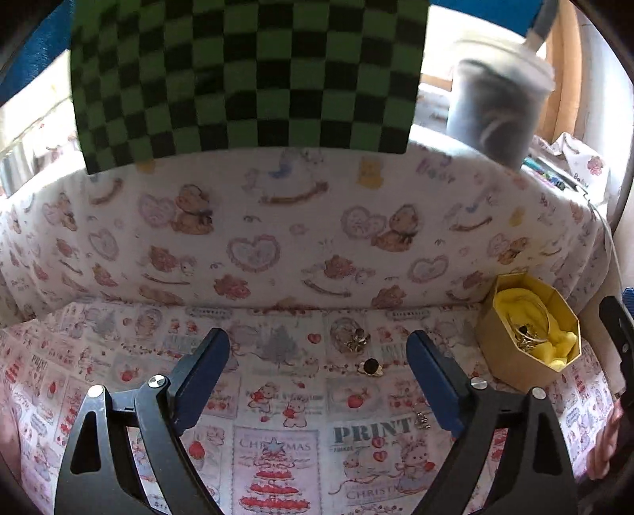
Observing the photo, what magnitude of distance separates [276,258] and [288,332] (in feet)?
0.203

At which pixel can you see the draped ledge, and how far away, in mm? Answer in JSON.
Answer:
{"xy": [297, 238], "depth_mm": 157}

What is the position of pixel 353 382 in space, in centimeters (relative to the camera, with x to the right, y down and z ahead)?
(2.7, 8.5, 16.0)

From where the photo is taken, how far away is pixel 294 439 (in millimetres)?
126

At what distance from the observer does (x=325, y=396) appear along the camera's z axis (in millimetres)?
151

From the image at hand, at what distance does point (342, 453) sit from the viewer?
0.393 ft

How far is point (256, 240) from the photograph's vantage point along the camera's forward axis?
0.156 m

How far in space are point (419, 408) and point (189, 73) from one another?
0.766 feet

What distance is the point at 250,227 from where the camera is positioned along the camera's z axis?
0.488ft

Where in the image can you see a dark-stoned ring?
(371,367)

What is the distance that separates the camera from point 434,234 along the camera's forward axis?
0.159 metres

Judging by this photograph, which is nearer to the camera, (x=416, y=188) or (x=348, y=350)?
(x=416, y=188)

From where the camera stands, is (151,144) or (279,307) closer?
(151,144)

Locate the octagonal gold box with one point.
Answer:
(515, 369)

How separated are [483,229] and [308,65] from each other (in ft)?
0.549

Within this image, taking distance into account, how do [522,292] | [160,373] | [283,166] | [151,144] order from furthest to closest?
[522,292] → [160,373] → [283,166] → [151,144]

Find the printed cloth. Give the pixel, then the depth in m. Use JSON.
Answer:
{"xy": [277, 436], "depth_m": 0.127}

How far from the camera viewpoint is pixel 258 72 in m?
0.071

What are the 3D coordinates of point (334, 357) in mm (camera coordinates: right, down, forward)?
(14, 71, 175)

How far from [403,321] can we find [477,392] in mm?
142

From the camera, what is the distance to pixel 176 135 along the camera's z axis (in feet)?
0.278
